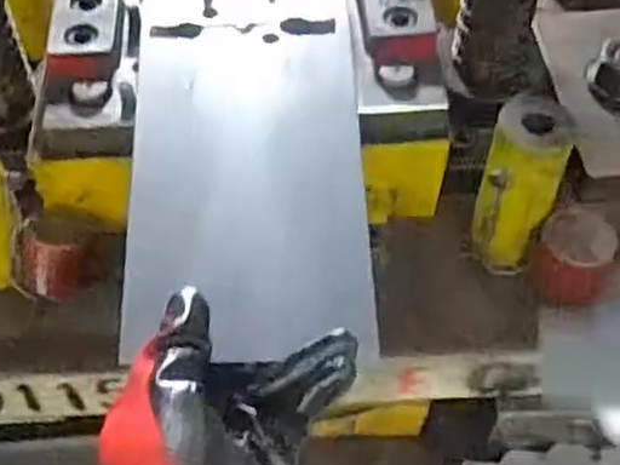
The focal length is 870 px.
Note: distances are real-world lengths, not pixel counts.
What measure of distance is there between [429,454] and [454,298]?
0.13 meters

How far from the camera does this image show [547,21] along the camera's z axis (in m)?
0.62

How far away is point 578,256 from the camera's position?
0.47 m

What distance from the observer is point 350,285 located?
1.393 ft

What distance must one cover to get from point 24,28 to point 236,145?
0.19 meters

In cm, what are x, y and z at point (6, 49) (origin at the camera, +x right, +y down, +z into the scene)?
(-17.8, -10.8, 50.5)

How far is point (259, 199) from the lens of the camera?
452mm

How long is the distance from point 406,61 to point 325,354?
19.1cm

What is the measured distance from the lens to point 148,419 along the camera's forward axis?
340 mm

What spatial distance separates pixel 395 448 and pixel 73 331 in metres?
0.23

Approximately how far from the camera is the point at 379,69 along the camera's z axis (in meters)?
0.49

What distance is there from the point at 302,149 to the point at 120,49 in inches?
4.98

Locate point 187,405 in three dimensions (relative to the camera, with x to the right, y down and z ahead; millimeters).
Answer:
(-49, 69, 345)

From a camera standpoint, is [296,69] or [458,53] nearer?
[296,69]

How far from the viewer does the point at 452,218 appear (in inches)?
21.22

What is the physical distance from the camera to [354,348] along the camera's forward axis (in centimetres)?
38.7

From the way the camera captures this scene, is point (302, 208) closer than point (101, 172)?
Yes

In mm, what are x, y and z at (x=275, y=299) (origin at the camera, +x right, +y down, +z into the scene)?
(-17, 33, 423)

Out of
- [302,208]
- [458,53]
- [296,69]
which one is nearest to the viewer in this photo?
[302,208]

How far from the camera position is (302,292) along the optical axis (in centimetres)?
42.6

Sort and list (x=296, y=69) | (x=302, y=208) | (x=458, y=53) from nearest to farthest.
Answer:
(x=302, y=208) < (x=296, y=69) < (x=458, y=53)

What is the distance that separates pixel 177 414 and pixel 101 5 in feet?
0.92

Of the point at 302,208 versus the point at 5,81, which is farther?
the point at 5,81
